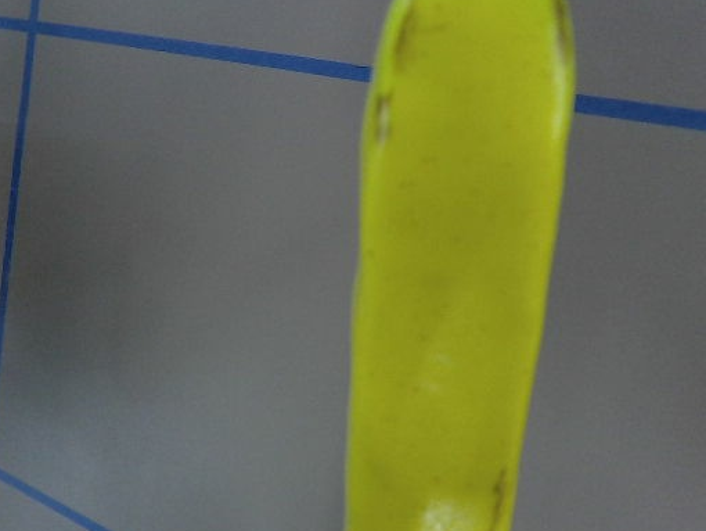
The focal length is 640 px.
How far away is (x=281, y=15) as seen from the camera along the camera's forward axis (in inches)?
17.00

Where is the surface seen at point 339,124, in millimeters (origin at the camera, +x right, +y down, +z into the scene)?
(-8, -92, 417)

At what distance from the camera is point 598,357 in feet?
1.16

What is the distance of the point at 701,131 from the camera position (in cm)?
32.7

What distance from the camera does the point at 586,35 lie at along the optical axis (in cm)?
35.0

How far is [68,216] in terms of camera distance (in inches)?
20.82

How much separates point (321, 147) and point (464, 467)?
13.13 inches

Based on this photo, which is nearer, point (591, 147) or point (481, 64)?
point (481, 64)

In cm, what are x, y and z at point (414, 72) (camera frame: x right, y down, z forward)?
(0.9, -2.9, 9.8)

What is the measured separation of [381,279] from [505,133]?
0.03 meters

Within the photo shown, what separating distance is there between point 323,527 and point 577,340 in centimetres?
21.8

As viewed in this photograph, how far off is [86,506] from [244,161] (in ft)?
1.07

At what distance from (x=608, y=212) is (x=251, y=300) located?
0.24 m

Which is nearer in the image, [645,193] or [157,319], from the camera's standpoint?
[645,193]

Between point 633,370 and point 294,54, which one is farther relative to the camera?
point 294,54

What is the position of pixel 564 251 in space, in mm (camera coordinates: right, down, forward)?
(119, -8, 360)

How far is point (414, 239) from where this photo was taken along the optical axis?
0.346 feet

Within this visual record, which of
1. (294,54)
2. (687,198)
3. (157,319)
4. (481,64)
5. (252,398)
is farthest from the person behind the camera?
(157,319)

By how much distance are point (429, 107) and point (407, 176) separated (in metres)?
0.01

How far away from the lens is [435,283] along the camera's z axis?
10.6cm

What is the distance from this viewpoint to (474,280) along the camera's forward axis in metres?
0.11

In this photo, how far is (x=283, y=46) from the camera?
17.03 inches

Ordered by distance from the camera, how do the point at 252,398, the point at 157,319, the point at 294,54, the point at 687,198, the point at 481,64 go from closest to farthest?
1. the point at 481,64
2. the point at 687,198
3. the point at 294,54
4. the point at 252,398
5. the point at 157,319
